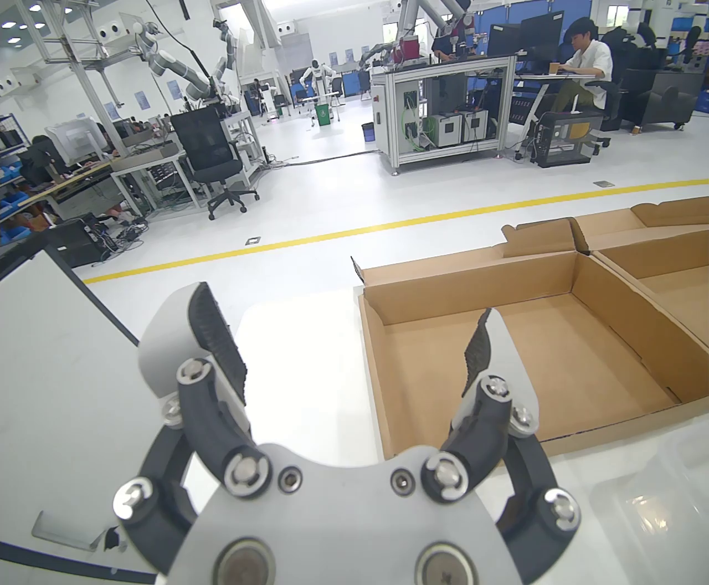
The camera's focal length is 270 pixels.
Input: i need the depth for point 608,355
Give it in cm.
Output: 29.7
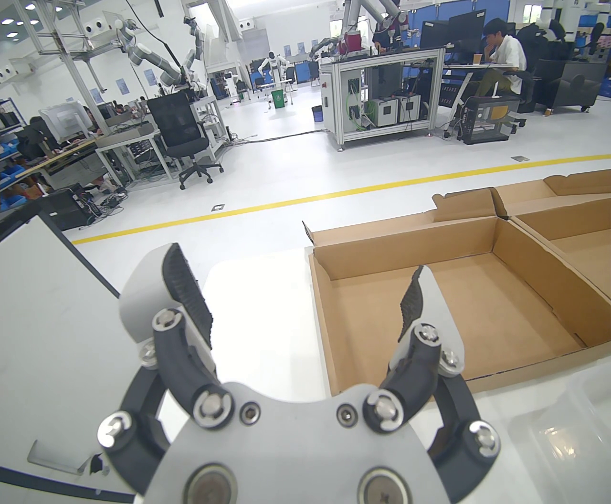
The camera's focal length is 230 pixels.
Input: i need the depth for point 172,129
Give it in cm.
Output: 269.9
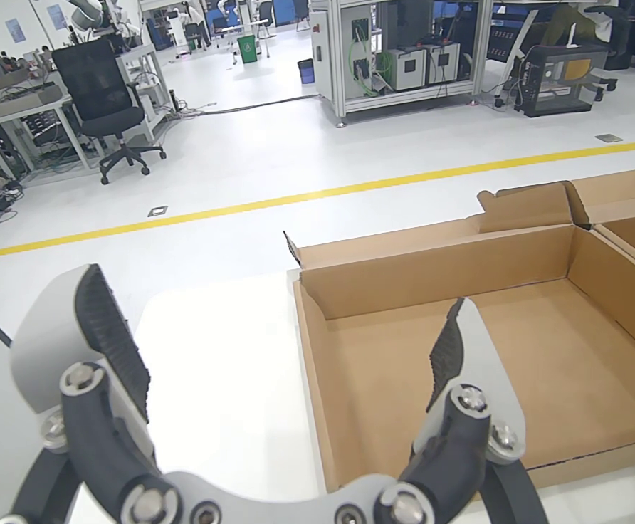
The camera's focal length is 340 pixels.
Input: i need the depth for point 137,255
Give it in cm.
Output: 180.9
